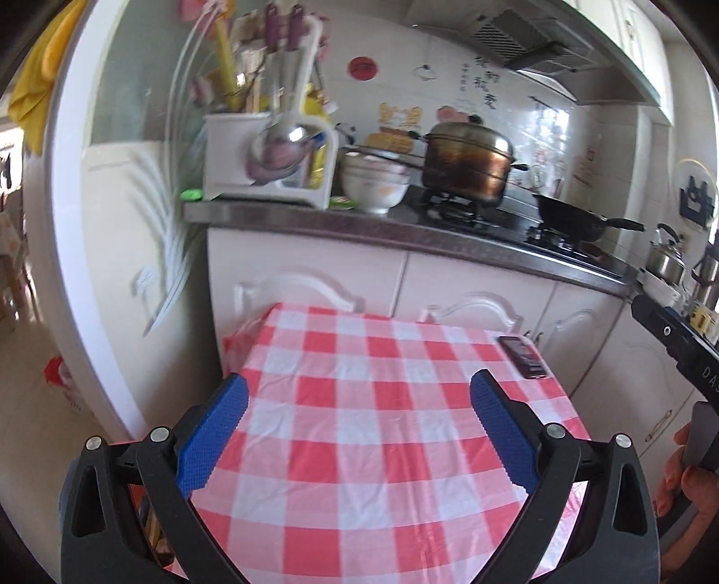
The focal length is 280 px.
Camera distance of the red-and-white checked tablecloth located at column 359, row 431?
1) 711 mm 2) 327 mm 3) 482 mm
2) 327 mm
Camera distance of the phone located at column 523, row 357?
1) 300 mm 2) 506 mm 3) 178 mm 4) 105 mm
2) 506 mm
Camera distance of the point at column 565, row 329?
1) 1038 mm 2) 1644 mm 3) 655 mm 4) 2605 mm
3) 655 mm
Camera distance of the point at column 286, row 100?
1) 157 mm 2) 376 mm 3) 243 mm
2) 376 mm
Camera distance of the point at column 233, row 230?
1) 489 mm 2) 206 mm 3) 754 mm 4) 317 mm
1) 489 mm
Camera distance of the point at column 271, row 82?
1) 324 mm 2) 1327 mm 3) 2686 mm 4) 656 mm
1) 324 mm
